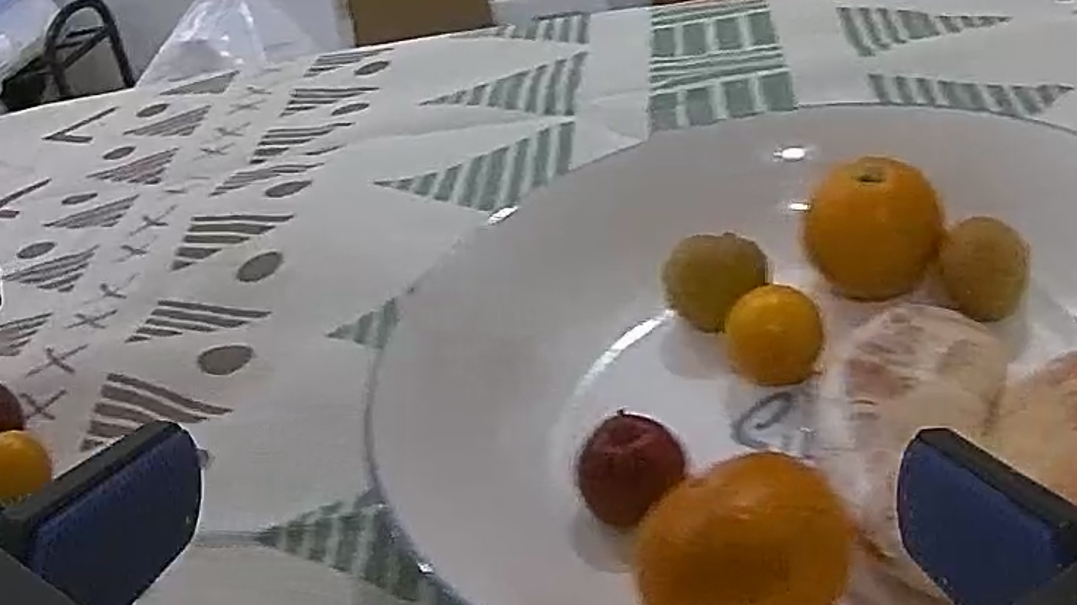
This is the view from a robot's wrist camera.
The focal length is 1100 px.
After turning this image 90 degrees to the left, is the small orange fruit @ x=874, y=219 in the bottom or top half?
Top.
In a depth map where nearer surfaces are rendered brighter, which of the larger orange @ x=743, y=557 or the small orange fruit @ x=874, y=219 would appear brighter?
The larger orange.
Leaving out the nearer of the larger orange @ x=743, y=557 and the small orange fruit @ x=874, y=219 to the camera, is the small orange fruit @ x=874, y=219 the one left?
Yes.
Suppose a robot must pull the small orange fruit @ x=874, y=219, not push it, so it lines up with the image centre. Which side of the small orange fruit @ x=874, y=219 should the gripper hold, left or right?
Left.
